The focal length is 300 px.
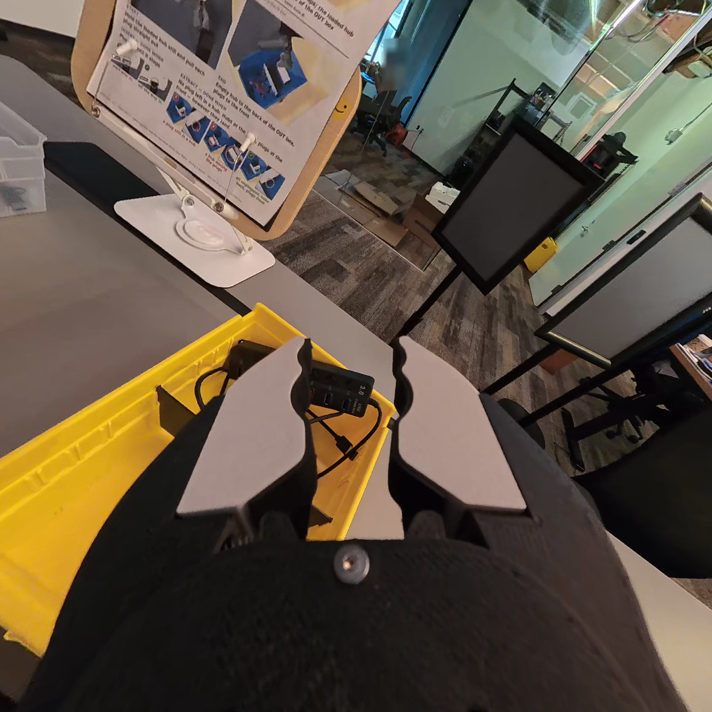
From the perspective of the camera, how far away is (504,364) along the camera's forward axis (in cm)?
240.6

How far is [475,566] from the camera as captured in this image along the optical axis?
50 millimetres

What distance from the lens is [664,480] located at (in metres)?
0.795

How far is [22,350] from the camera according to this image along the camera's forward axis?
304 millimetres

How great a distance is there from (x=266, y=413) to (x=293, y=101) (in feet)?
1.314

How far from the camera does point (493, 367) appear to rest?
7.501ft

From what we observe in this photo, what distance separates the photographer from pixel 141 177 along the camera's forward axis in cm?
55.4

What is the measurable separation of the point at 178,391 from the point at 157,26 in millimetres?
422

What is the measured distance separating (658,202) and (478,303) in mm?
2024

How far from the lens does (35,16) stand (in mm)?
2029

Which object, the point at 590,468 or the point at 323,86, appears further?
the point at 590,468

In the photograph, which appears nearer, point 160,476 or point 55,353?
point 160,476

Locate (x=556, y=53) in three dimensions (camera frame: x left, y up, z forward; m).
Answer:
(-3.097, 4.678, 4.615)

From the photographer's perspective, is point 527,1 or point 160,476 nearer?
point 160,476

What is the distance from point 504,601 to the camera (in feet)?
0.151

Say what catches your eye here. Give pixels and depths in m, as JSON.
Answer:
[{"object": "black hub", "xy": [341, 391], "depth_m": 0.342}, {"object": "grey tabletop", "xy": [77, 293], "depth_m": 0.366}, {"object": "white stand", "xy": [200, 235], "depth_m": 0.518}, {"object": "yellow bin", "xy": [115, 443], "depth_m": 0.262}]

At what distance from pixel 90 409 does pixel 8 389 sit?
0.152m

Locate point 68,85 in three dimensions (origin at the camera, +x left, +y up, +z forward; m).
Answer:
(1.857, 1.742, 1.926)
